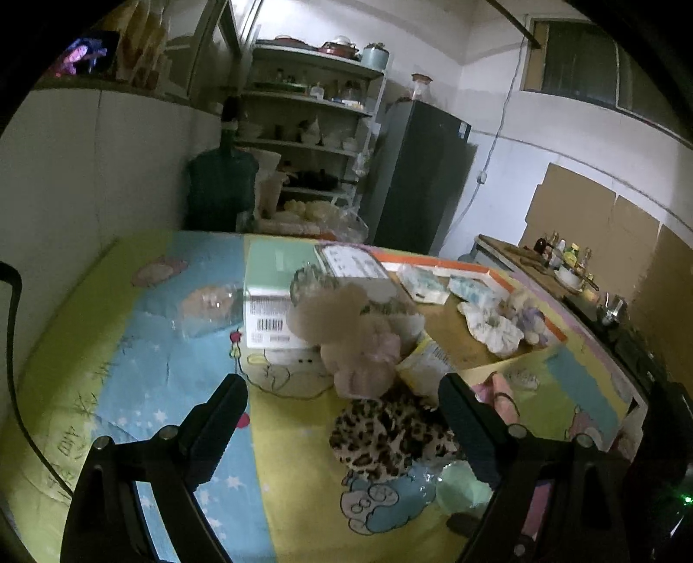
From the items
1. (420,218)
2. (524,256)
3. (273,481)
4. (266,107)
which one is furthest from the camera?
(420,218)

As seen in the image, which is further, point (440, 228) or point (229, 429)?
point (440, 228)

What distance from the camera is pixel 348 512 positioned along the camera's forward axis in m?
0.128

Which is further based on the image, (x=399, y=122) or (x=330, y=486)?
(x=399, y=122)

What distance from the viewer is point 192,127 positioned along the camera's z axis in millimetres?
655

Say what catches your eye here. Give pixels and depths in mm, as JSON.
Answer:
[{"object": "barcode", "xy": [268, 321], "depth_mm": 207}, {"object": "dark fridge", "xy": [416, 177], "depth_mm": 1813}, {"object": "leopard-print cloth", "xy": [386, 437], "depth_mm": 157}, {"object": "beige plush toy", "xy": [350, 334], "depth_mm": 180}]

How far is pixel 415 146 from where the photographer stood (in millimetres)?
1647

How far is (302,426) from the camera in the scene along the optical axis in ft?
0.575

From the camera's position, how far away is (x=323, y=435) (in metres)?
0.173

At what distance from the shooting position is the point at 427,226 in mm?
2149

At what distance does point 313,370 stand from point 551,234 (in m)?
1.756

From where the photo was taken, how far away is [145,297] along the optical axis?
238 mm

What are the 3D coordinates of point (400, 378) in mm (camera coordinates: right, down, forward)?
(41, 55, 186)

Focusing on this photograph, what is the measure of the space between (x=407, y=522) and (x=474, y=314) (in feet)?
0.854

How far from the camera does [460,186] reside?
77.96 inches

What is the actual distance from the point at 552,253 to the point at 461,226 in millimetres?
979

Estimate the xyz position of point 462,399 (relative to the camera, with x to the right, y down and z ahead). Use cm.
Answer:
(4.4, 3.6, 8.7)

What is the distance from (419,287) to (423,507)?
0.858 ft
